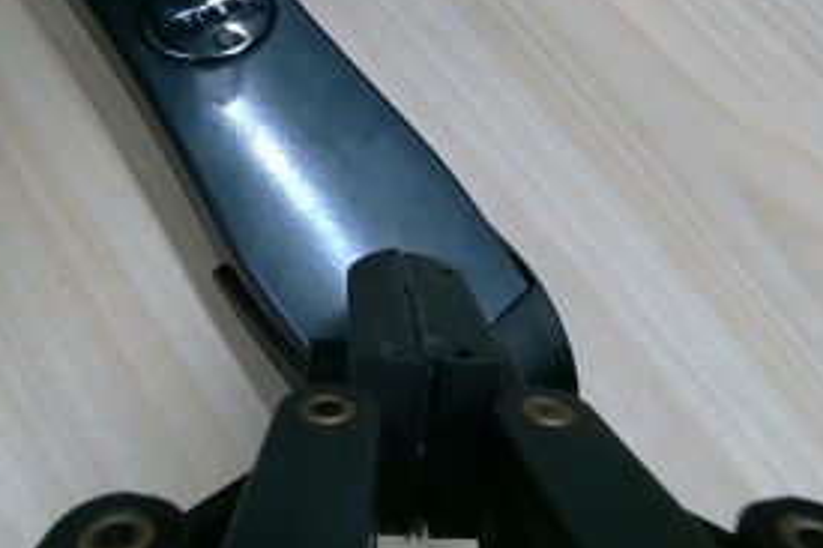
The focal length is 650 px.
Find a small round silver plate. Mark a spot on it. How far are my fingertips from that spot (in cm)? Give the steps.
Where the fingertips would meet: at (394, 307), depth ≈ 11.2 cm
Small round silver plate: at (210, 7), depth ≈ 13.4 cm
Forward = object depth − fingertip depth = 13.4 − 11.2 = 2.2 cm
Right of the fingertips ≈ -3.6 cm
Down from the fingertips ≈ -6.0 cm
Straight-line distance = √(forward² + right² + down²) = √(2.2² + (-3.6)² + (-6.0)²) = 7.3 cm
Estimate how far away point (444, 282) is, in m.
0.093
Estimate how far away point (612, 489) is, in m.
0.058
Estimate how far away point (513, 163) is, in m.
0.151
